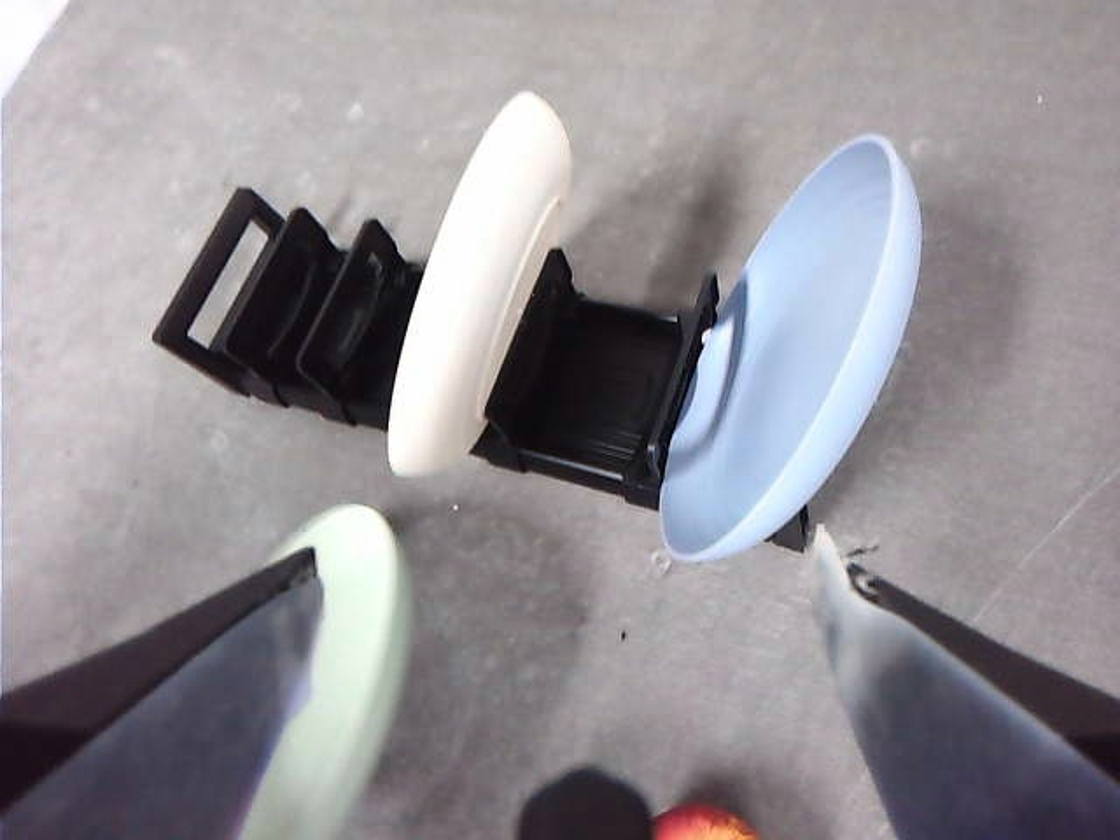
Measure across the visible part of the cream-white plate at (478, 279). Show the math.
Real size ≈ 17.6 cm
Edge pixels: (406, 475), (547, 104)
Size in pixels = √((547 - 406)² + (475 - 104)²) = 397 px
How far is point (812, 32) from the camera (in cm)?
54.3
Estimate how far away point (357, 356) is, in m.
0.50
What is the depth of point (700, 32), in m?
0.57
